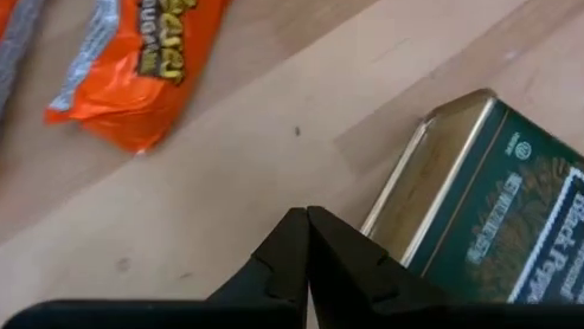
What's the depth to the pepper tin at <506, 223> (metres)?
0.097 meters.
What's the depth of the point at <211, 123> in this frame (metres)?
0.118 meters.
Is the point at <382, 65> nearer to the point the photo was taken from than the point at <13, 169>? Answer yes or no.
No.
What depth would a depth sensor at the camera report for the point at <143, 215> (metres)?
0.111 meters.
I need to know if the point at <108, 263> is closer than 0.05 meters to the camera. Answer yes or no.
No.
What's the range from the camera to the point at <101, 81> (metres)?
0.099 meters.
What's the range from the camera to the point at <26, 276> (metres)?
0.103 meters.
